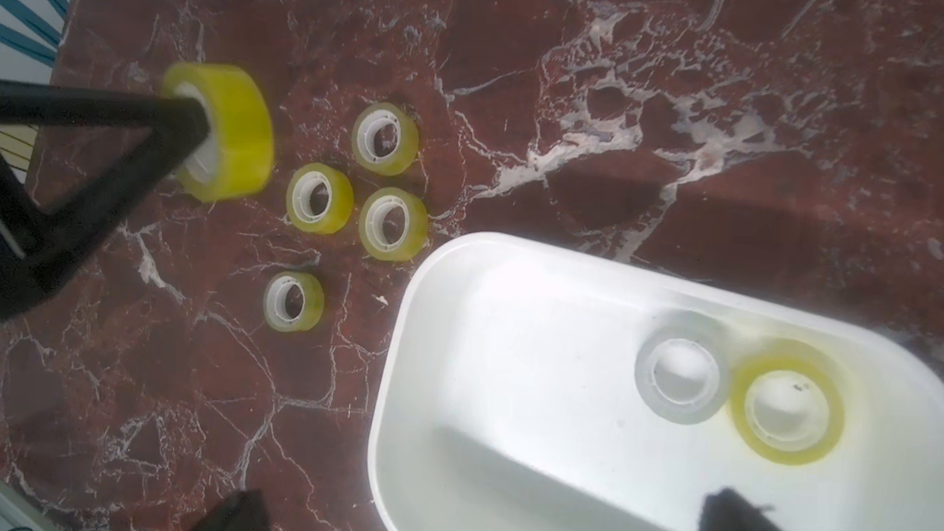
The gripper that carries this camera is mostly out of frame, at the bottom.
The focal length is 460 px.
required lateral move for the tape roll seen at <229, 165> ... left
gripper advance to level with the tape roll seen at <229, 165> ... 10.4 cm
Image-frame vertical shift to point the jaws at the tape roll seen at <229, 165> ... up
